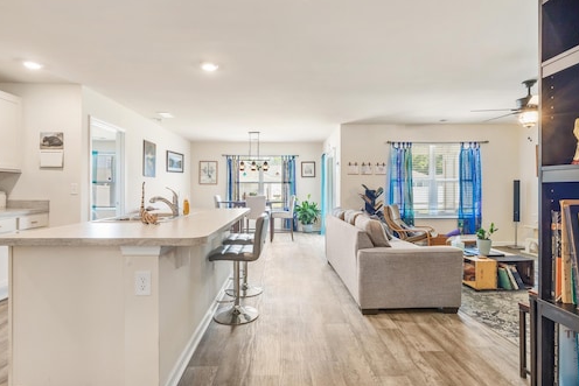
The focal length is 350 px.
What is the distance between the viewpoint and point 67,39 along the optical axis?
114 inches

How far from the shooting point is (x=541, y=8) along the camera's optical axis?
3.68ft

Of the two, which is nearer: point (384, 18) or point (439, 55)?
point (384, 18)

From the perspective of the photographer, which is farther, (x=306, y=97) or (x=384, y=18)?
(x=306, y=97)

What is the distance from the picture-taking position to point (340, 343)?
2713 millimetres

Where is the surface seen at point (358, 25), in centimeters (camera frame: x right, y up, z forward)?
(53, 128, 266)

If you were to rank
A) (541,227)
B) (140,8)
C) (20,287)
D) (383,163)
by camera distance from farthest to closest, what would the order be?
(383,163)
(140,8)
(20,287)
(541,227)

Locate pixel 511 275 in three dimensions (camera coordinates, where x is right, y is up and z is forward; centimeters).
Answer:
(255, -95, 403)

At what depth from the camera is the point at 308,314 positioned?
3.32 m

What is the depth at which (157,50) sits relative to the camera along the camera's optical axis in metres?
3.15

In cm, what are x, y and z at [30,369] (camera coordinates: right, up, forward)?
(-141, -96, 195)

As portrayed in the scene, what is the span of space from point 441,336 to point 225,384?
68.7 inches

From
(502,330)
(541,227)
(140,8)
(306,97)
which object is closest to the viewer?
(541,227)

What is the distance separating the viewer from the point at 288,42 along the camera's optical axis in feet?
9.74

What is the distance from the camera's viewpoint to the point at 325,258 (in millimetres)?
5779

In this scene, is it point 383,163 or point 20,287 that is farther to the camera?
point 383,163

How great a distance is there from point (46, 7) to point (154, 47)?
0.82 metres

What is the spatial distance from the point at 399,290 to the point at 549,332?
2.31 m

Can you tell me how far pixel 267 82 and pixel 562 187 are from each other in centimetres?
338

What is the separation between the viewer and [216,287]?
139 inches

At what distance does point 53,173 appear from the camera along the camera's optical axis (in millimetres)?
4164

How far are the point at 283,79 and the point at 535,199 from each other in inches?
219

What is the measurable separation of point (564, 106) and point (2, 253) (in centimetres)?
464
